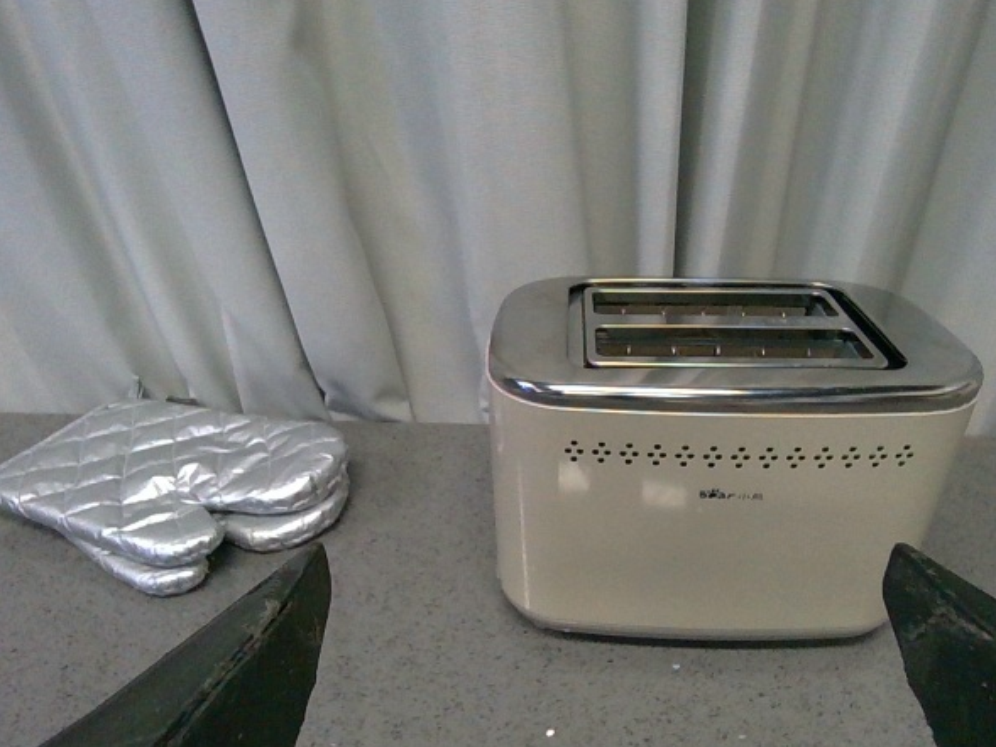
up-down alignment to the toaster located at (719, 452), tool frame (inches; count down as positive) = 4.4
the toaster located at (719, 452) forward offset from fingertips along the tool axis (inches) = 7.8
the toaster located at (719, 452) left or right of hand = right
